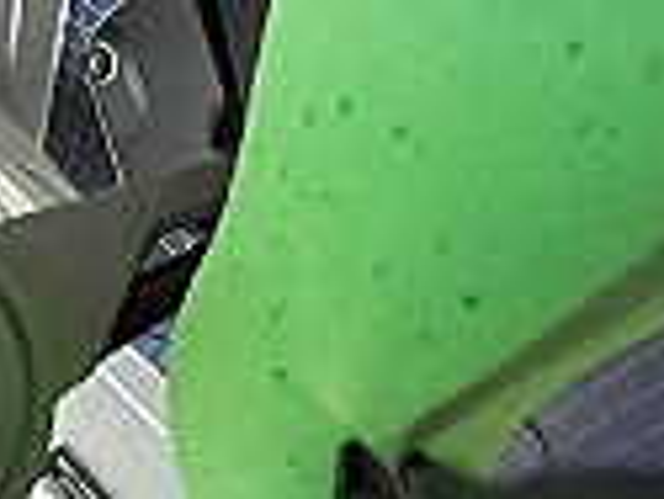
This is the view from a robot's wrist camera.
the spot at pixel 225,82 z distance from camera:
562 mm
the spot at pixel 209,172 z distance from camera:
285 mm
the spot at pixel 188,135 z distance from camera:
595 mm
